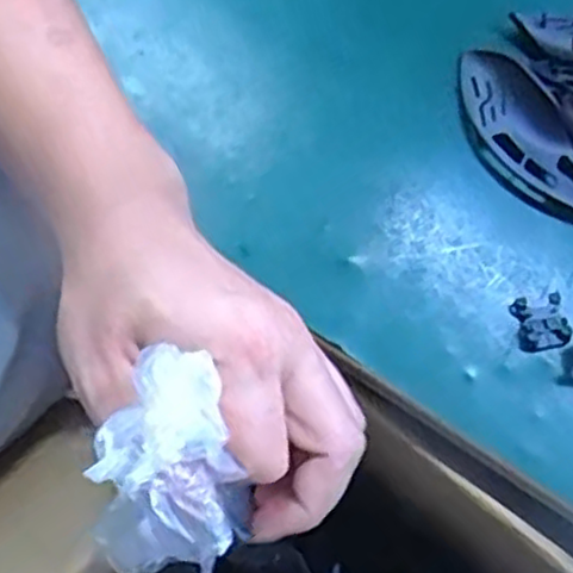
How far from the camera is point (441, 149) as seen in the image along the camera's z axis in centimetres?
39.9

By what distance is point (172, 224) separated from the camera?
32.3 centimetres

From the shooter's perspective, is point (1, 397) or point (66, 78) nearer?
point (66, 78)

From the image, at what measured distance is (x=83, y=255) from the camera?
0.317 m

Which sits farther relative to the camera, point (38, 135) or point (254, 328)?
point (38, 135)

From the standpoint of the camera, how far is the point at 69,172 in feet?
1.082

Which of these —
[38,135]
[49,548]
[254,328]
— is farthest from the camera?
[49,548]

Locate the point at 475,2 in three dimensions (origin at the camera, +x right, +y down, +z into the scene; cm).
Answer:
(10.0, -15.0, 43.9)

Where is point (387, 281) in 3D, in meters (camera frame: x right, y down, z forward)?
(0.046, -0.002, 0.376)

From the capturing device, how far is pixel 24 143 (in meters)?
0.335

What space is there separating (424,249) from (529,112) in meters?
0.083

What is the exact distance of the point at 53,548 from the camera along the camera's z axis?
1.208ft

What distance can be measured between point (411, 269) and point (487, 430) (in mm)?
79

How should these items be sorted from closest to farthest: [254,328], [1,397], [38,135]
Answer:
[254,328] < [38,135] < [1,397]

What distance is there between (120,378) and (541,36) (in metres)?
0.274

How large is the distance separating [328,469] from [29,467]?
0.665 feet

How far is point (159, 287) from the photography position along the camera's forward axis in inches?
11.61

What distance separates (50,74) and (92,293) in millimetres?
94

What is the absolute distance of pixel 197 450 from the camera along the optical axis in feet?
0.908

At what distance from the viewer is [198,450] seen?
0.909 ft

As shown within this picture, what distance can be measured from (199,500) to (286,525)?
0.043m

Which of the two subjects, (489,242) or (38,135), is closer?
(38,135)

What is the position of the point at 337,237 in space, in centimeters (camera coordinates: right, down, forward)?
(2.4, -2.2, 38.5)
